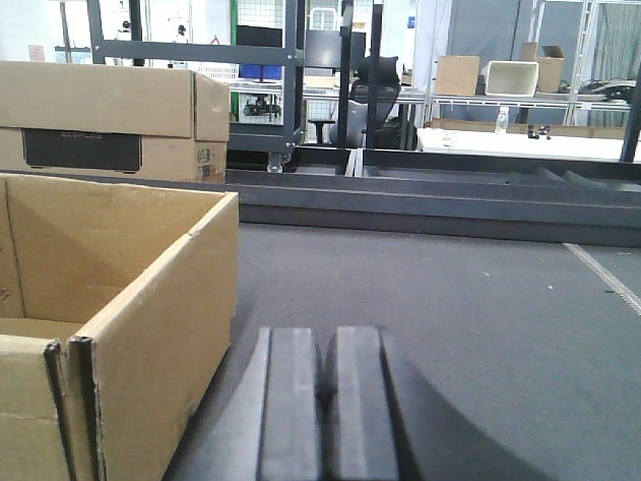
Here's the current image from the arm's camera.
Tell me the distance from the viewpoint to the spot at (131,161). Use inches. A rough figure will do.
40 inches
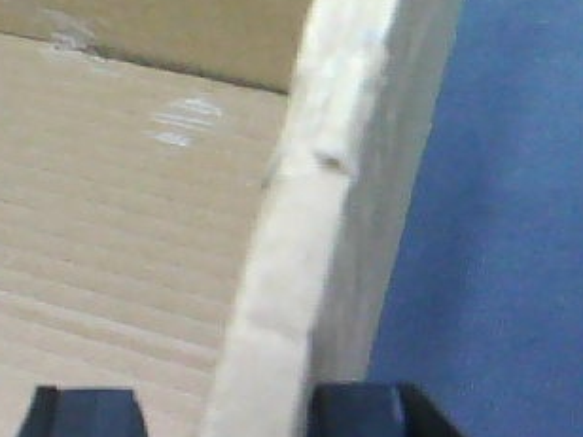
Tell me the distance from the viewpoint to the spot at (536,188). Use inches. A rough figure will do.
21 inches
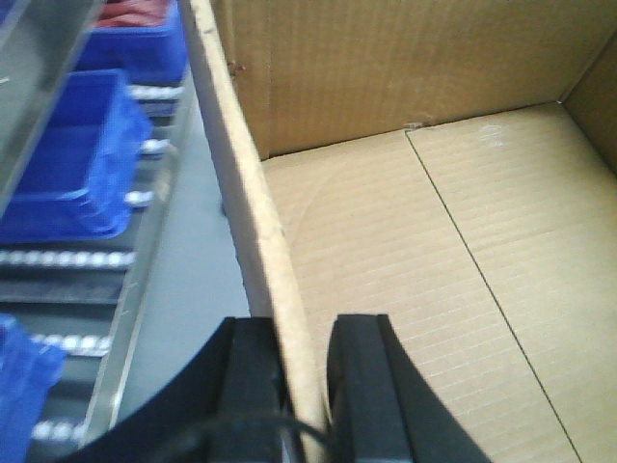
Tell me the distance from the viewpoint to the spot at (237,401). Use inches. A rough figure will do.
3 inches
